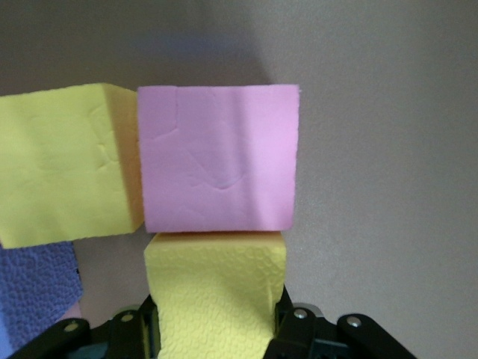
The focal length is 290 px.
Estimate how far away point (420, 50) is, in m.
0.16
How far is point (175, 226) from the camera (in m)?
0.12
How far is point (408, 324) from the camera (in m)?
0.20
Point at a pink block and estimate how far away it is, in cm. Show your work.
Location: (218, 146)
Opposite edges: (140, 159), (295, 157)
Span in pixels = √((295 − 140)² + (159 − 157)²) = 155 px
Actual span ≈ 6.2 cm
Depth = focal length × actual span ÷ span in pixels = 290 × 6.2 ÷ 155 = 11.6 cm
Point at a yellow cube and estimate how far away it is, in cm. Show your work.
Location: (70, 172)
Opposite edges: (63, 88), (72, 239)
Span in pixels = √((72 − 63)² + (239 − 88)²) = 151 px
Actual span ≈ 6.1 cm
Depth = focal length × actual span ÷ span in pixels = 290 × 6.1 ÷ 151 = 11.7 cm
